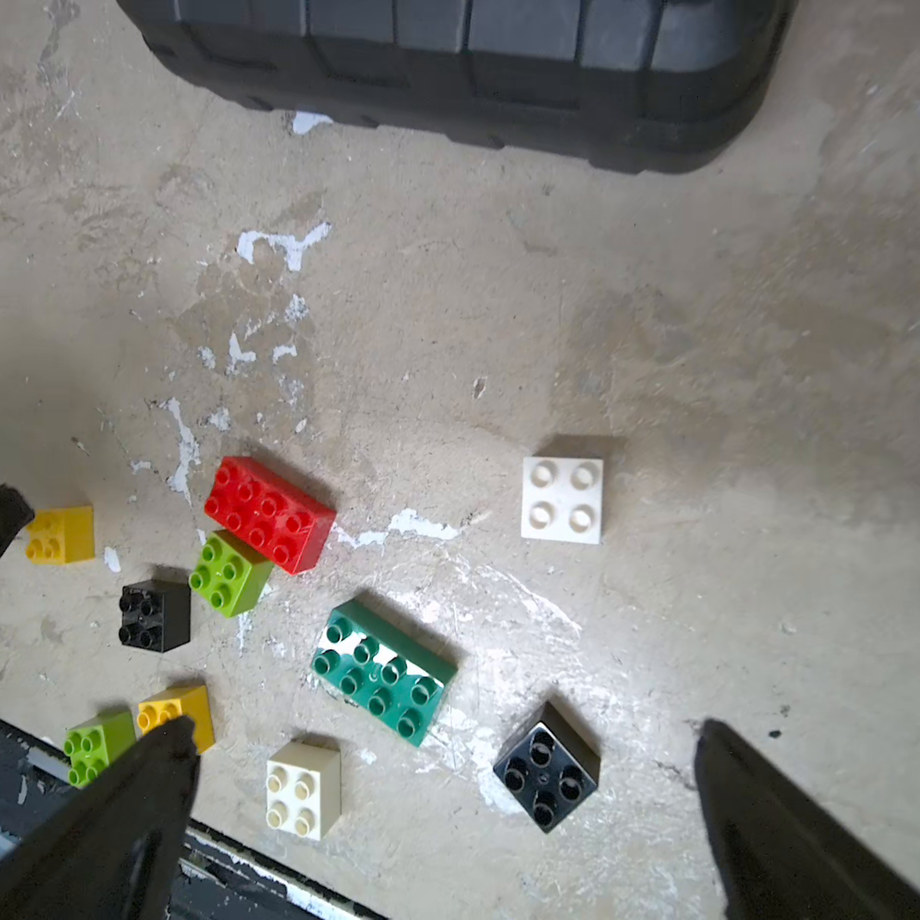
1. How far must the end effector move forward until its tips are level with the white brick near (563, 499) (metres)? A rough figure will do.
0.12 metres.
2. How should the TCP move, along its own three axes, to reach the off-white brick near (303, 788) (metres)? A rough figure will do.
0.07 metres left, 0.16 metres down, 0.10 metres forward.
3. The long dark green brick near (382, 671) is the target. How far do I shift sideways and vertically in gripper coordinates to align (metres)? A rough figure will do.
0.02 metres left, 0.10 metres down.
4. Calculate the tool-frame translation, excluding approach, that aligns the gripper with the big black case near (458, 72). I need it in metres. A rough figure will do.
0.01 metres right, 0.12 metres up.
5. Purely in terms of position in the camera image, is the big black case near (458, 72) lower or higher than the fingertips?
Higher.
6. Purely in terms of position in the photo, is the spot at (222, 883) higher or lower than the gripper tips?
Lower.
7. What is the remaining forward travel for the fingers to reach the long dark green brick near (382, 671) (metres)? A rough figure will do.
0.11 metres.
